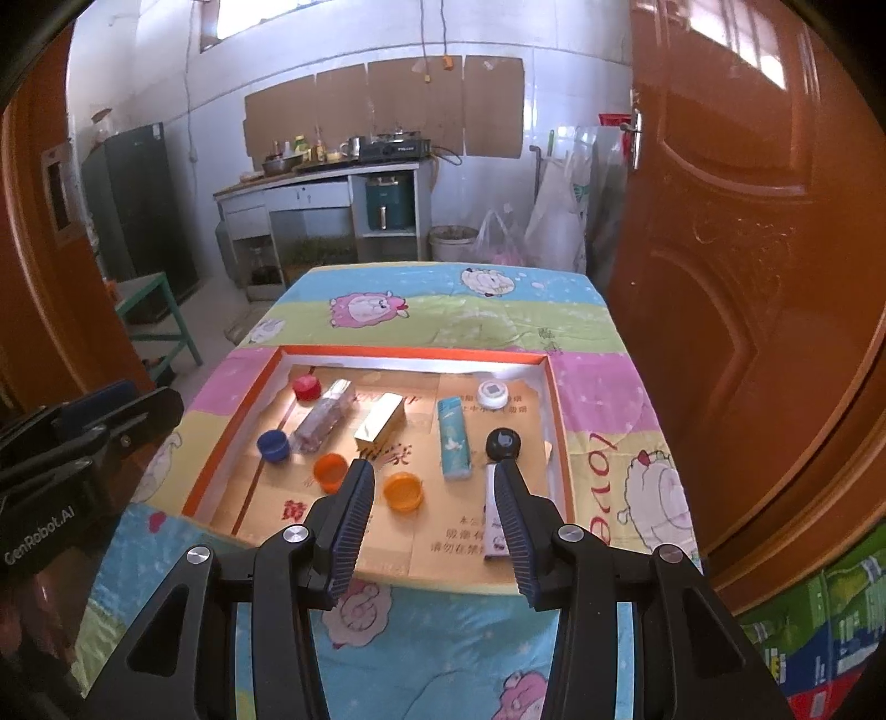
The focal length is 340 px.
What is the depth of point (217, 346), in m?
1.586
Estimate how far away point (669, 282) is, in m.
0.623
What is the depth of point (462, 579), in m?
0.207
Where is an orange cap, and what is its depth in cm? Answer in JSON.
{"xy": [404, 496], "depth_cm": 25.2}
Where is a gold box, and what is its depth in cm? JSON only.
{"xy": [389, 409], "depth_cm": 30.3}
